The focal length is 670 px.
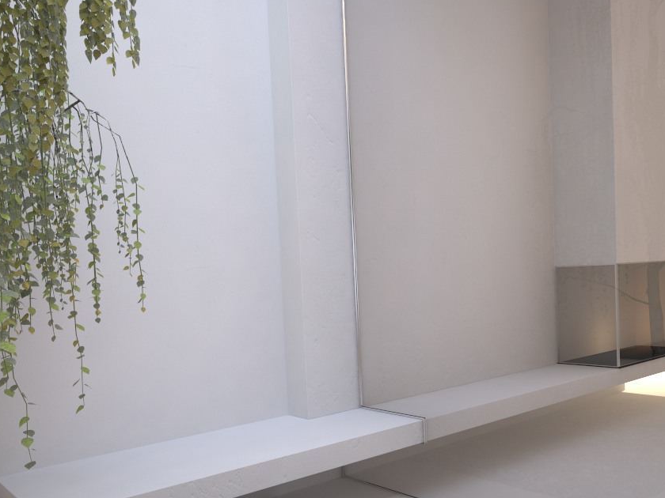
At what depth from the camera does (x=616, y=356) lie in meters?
2.09

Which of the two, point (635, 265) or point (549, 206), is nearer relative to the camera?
point (635, 265)

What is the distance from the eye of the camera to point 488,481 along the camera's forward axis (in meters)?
2.61

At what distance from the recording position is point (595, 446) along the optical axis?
7.08 ft

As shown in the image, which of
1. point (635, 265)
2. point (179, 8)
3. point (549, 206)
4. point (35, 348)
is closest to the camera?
point (635, 265)

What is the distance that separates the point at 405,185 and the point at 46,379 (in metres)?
1.60

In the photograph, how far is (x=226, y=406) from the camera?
10.6ft

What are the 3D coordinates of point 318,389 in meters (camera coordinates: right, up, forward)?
(-0.05, -0.67, 3.27)

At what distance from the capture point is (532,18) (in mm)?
2415

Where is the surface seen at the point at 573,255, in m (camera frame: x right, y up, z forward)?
(0.84, -0.02, 2.25)

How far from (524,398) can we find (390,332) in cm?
87

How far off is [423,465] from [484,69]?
1741 millimetres

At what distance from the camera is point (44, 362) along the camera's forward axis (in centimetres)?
288

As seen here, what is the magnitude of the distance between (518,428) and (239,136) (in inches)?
73.9

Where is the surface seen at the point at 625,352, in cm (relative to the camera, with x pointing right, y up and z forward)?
(97, -34, 206)

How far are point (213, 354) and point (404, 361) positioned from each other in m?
0.86

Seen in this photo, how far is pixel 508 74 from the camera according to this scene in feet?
8.26

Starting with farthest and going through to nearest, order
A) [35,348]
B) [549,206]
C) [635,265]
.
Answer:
[35,348], [549,206], [635,265]

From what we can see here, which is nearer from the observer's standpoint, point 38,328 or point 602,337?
point 602,337

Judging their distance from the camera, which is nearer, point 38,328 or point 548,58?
point 548,58

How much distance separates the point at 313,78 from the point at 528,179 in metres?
1.33

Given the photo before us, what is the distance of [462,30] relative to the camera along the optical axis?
2731mm

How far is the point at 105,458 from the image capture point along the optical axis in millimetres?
2895
